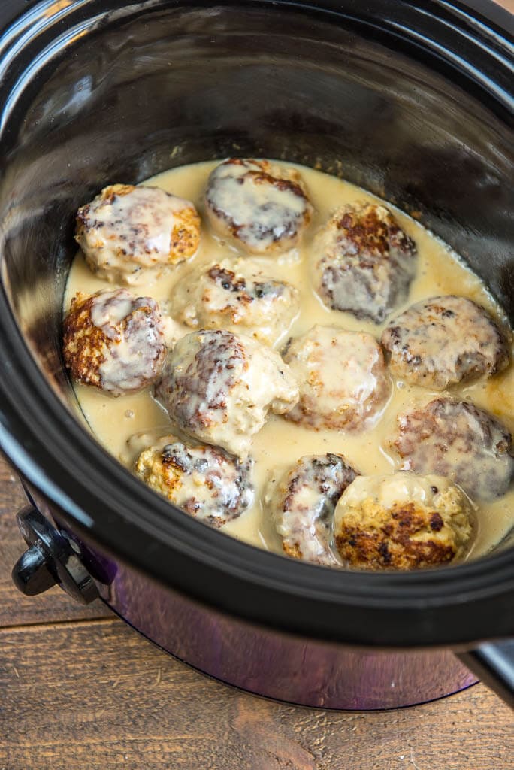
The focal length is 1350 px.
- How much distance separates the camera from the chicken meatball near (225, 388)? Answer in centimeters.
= 67.9
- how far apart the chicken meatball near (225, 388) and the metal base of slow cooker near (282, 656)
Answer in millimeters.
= 136
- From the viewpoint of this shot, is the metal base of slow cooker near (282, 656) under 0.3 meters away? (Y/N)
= N.
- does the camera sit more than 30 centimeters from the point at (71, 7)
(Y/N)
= Y.
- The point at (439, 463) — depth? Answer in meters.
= 0.711
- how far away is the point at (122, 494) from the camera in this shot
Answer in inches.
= 21.4
